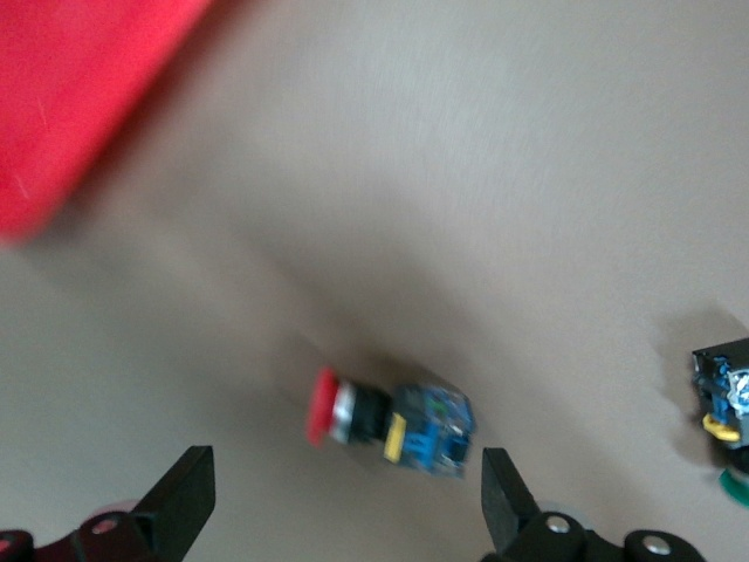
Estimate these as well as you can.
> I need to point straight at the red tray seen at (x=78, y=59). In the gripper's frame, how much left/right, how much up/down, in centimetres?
Left: 13.2 cm, up: 16.5 cm
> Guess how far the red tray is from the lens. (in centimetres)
About 21.3 cm
